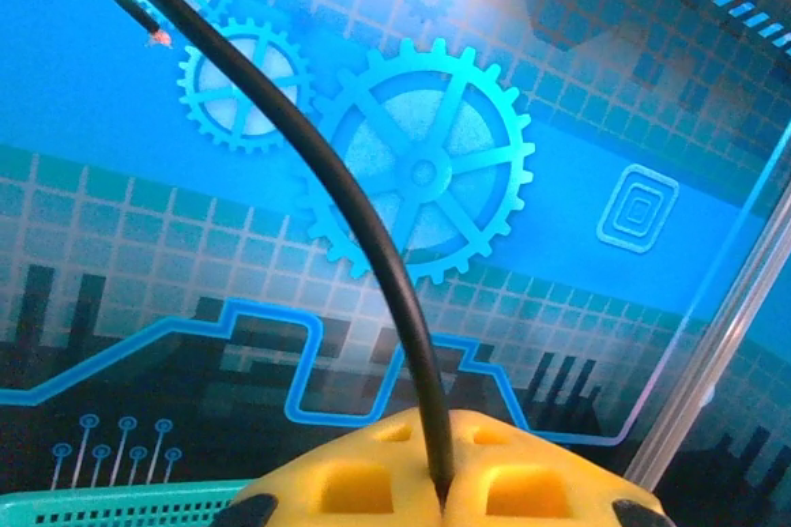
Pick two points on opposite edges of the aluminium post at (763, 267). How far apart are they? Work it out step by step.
Real size: about 4.9 cm
Endpoints: (748, 259), (777, 275)
Size in the image = sqrt((777 - 748)^2 + (275 - 259)^2) = 33 px
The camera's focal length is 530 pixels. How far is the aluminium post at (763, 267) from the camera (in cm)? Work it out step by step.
Depth = focal length * real size / size in the image = 530 * 4.9 / 33 = 78.7 cm
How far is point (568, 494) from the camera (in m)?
0.066
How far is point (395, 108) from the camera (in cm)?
56.5
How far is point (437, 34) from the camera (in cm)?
55.3
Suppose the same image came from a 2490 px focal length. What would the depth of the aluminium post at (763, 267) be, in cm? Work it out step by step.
Depth = focal length * real size / size in the image = 2490 * 4.9 / 33 = 369.7 cm
